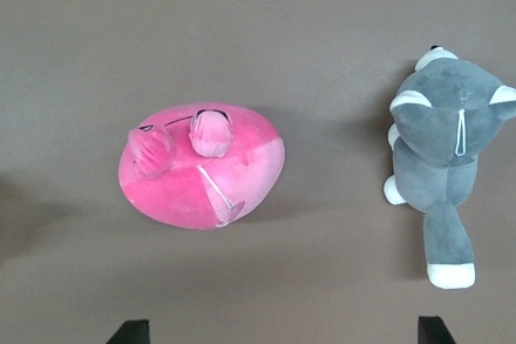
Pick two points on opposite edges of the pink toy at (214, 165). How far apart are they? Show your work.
True size ≈ 17.9 cm
Opposite edges: (120, 165), (282, 165)
Size in pixels = 282 - 120 = 162 px
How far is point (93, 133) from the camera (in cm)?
60.9
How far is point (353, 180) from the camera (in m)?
0.614
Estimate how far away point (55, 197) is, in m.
0.614
